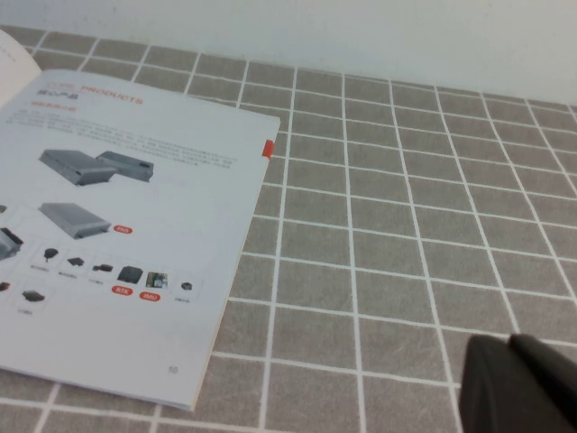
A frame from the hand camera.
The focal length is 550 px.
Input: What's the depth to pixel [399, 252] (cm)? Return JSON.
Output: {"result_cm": 36.2}
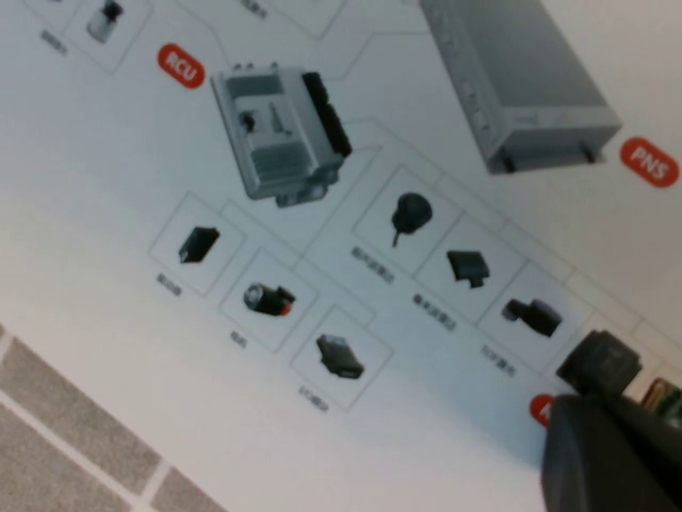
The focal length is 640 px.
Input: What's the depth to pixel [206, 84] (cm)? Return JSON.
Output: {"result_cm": 13.1}
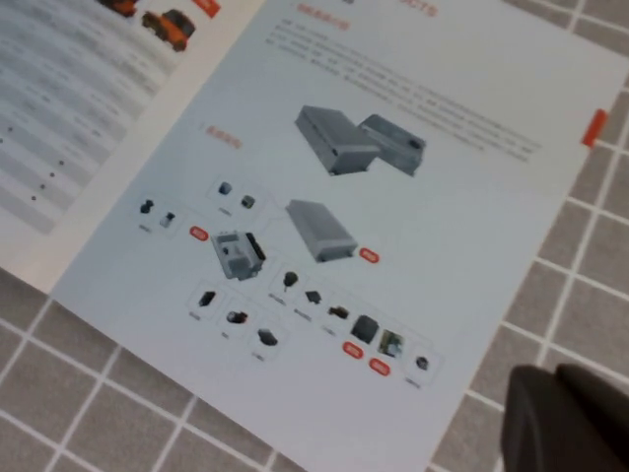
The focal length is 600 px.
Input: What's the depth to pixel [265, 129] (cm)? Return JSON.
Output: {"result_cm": 33.9}
